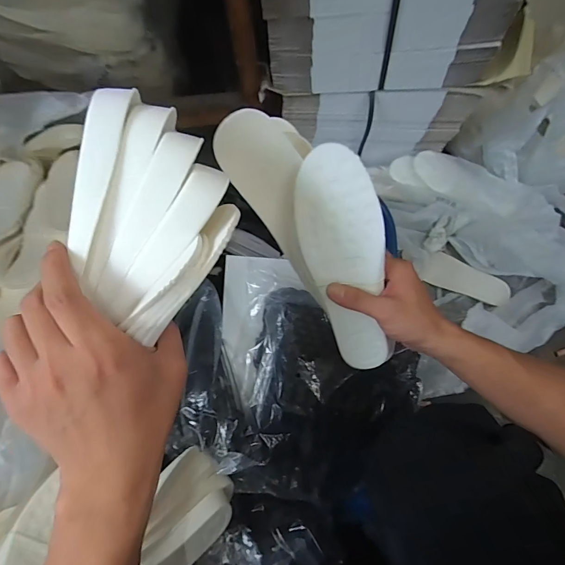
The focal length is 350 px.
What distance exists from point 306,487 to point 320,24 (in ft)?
2.329

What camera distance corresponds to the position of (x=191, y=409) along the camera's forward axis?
1.612ft

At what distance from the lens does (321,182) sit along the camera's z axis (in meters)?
0.322

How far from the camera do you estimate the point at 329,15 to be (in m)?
0.524

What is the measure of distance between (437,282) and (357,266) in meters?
0.508

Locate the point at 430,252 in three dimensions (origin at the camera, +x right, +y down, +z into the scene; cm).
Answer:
(32.7, -6.6, 76.6)

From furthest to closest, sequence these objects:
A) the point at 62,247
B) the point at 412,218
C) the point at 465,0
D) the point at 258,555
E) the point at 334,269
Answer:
the point at 412,218 > the point at 465,0 > the point at 258,555 > the point at 334,269 > the point at 62,247

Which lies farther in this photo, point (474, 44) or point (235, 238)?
point (235, 238)

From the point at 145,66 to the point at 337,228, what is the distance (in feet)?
2.427

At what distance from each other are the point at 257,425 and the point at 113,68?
0.797 m

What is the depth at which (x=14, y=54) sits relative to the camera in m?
0.783

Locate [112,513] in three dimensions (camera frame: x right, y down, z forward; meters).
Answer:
(-0.105, 0.143, 0.213)

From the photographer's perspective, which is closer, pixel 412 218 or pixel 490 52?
pixel 490 52

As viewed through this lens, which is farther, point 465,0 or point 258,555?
point 465,0

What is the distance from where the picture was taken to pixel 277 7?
0.508 meters

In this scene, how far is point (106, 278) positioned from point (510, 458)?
444 millimetres

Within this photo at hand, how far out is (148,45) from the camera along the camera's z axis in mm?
789

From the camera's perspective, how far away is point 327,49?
564 mm

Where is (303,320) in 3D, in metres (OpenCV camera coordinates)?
(0.032, 0.058, 0.532)

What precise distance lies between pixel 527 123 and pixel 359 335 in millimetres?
598

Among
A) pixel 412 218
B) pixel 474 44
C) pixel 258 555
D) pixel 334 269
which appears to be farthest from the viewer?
pixel 412 218

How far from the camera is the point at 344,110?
0.678 meters

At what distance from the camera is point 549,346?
29.25 inches
